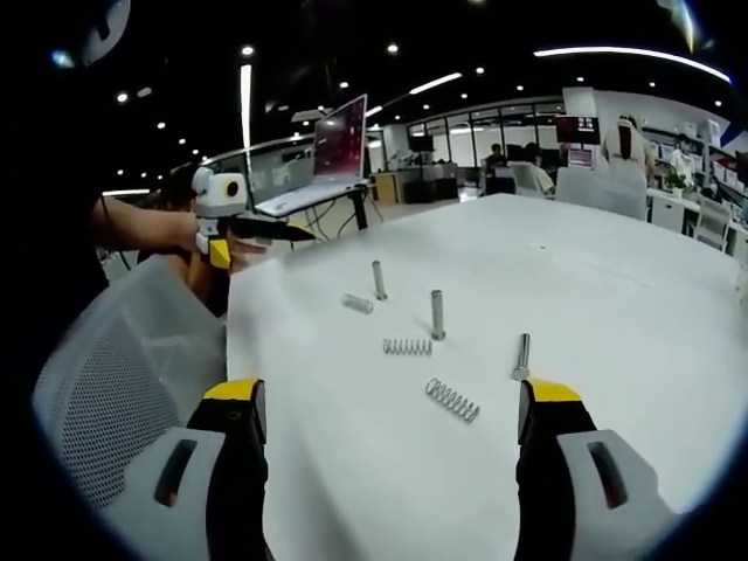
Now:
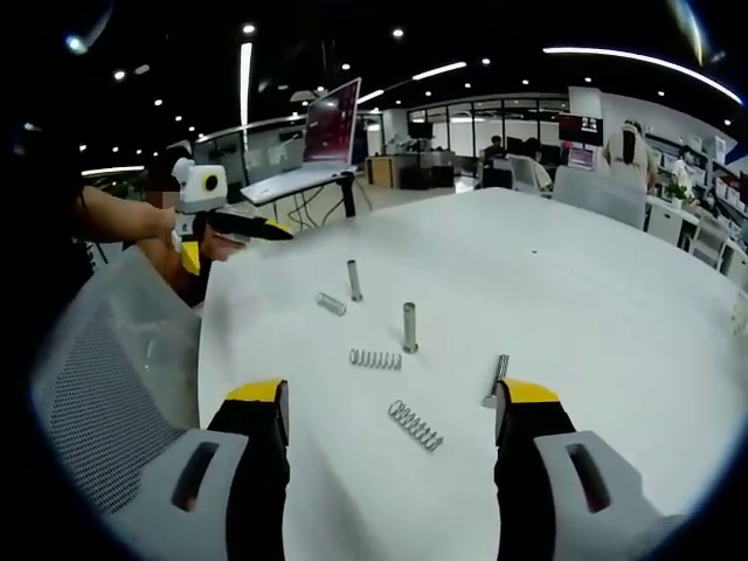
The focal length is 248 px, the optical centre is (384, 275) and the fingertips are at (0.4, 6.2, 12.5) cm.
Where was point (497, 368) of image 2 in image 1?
[521, 346]
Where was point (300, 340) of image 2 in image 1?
[331, 337]
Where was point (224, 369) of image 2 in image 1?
[255, 370]
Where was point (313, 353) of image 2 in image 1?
[345, 347]
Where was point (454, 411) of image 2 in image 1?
[487, 386]
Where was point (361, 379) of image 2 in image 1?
[394, 365]
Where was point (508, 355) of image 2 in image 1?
[529, 335]
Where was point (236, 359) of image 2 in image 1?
[267, 359]
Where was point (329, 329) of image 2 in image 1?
[357, 325]
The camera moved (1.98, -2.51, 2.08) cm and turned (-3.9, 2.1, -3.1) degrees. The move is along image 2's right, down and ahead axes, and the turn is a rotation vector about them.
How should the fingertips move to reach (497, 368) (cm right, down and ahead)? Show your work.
Match in image 1: (521, 346)
Lens distortion: large, but it has little effect on this depth
Without the rotation = (521, 346) rotated by (3.9, -2.1, 3.1) degrees = (504, 334)
Disparity in y = 334 − 368 = -34 px
Pixels from centre = 334 − 275 = 59 px
Depth = (focal length × move down − pixels from centre × move ahead) ÷ disparity = (248 × (-2.51) − 59 × 2.08) ÷ (-34) = (-622.48 − 122.72) ÷ (-34) = -745.2 ÷ (-34) = 21.9 cm
Right of the camera ≈ 11.3 cm
Down from the camera ≈ 9.4 cm
From the fingertips = (right, down, depth) − fingertips = (11.3, 9.4, 21.9) − (0.4, 6.2, 12.5) = (10.9, 3.2, 9.4) cm
Between the fingers? no
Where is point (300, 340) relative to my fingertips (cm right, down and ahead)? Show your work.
Match in image 1: (331, 337)
Lens distortion: too large to triangulate
Estimated depth ≈ 27.8 cm
Right of the camera ≈ -10.1 cm
Down from the camera ≈ 7.8 cm
From the fingertips = (right, down, depth) − fingertips = (-10.1, 7.8, 27.8) − (0.4, 6.2, 12.5) = (-10.5, 1.6, 15.3) cm
Between the fingers? no
